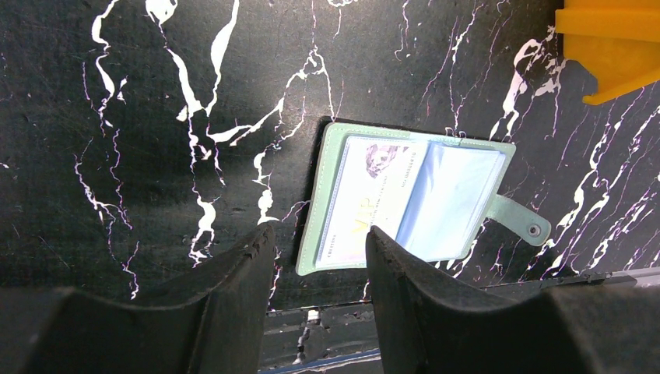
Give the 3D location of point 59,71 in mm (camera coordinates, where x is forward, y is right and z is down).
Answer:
(136, -108, -49)

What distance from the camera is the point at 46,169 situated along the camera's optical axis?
0.150 meters

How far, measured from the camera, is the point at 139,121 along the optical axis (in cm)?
15.5

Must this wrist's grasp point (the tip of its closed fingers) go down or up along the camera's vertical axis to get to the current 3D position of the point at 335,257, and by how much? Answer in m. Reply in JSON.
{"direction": "down", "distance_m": 0.028}

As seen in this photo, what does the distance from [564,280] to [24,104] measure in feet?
1.662

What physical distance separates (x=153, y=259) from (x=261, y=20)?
140mm

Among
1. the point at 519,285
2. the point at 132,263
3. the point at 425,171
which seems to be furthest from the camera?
the point at 519,285

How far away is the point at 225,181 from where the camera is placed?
0.605 feet

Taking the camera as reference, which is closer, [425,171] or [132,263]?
[132,263]

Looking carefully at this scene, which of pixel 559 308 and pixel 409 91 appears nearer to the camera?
pixel 559 308

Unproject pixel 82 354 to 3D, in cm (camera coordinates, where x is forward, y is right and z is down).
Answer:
(3.7, -2.7, 1.8)

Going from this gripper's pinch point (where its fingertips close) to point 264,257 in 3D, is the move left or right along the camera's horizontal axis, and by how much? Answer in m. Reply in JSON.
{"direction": "left", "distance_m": 0.020}

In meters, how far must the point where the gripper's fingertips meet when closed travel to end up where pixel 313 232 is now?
0.064

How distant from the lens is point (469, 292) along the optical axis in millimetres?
75

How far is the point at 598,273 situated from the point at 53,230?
21.77 inches

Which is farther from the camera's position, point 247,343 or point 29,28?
point 29,28

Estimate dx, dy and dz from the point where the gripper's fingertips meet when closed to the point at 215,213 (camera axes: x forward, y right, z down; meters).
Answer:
(0.041, -0.059, -0.004)

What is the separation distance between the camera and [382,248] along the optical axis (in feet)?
0.364

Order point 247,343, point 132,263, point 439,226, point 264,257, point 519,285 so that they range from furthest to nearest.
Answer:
point 519,285, point 439,226, point 132,263, point 264,257, point 247,343

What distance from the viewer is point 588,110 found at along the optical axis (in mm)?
269

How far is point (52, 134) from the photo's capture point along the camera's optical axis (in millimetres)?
145

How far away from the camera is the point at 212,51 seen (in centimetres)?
15.3

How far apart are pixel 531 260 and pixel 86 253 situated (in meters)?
0.383

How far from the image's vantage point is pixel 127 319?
4.4 centimetres

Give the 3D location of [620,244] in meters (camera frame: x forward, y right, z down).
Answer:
(0.407, 0.363, 0.066)

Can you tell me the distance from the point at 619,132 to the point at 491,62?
183 mm

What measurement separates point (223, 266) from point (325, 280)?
0.535ft
